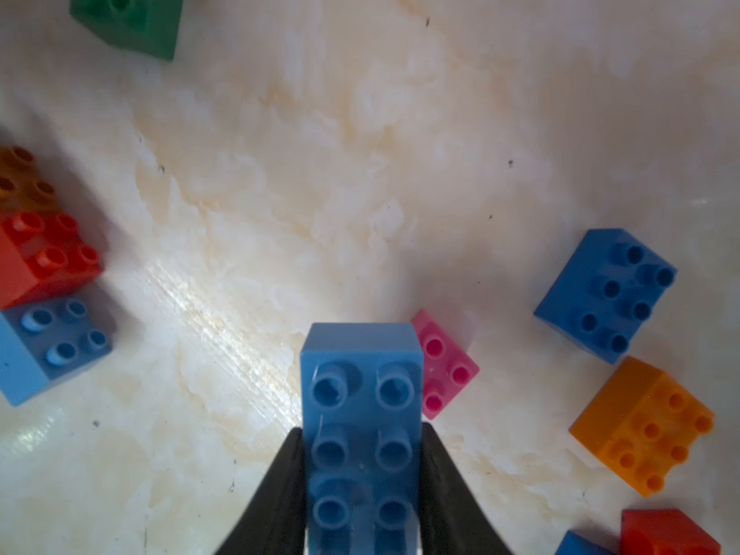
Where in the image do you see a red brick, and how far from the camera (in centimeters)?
(670, 530), 16.2 centimeters

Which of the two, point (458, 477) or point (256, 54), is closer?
point (458, 477)

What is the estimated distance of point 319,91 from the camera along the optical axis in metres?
0.144

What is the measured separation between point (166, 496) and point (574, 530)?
0.701 feet

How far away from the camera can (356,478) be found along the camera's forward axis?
8.4 centimetres

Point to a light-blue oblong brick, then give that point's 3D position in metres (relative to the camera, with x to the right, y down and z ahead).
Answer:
[363,366], at (-0.002, 0.022, 0.082)

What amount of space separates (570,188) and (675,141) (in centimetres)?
5.6

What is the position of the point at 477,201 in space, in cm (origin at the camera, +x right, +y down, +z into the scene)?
(5.3, -3.5, 15.2)

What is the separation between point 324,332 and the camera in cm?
9.3

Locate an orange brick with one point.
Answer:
[645,428]

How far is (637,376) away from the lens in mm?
155

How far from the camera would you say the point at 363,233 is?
0.495ft

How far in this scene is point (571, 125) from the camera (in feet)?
0.497

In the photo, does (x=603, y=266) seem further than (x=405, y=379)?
Yes

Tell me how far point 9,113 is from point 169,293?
10.5cm

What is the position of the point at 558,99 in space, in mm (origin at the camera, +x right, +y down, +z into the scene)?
(91, -80, 150)

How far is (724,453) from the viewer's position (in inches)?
6.80

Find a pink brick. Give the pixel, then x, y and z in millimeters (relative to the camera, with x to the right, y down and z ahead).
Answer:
(448, 371), at (34, 38, 136)

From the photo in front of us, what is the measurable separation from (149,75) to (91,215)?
6.7 cm

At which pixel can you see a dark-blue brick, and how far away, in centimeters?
(608, 292), 14.1 centimeters

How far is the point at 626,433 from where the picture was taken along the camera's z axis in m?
0.149

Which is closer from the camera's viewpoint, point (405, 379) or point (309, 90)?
point (405, 379)
